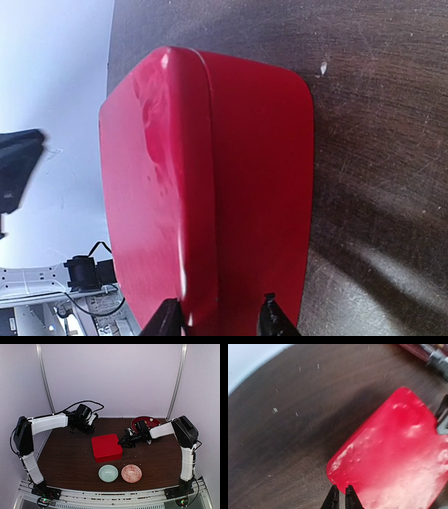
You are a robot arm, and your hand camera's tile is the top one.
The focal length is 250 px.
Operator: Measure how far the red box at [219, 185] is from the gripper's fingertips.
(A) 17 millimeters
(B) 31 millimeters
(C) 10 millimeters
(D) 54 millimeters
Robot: D
